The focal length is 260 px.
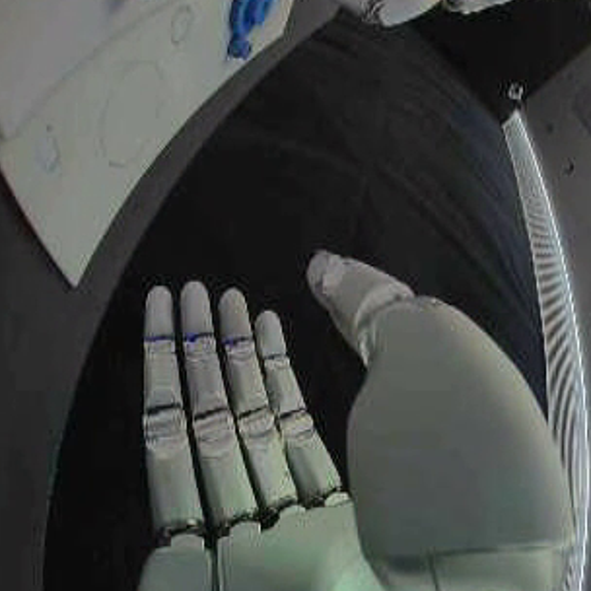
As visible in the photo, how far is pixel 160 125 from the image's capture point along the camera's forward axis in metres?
0.200

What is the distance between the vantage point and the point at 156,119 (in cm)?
19.0

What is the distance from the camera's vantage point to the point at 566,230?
4.017 ft

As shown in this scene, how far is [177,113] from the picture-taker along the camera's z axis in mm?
217

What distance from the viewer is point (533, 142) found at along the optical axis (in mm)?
1620

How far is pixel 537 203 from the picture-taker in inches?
58.87

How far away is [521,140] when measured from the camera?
5.737 ft

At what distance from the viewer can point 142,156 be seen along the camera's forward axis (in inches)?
7.70
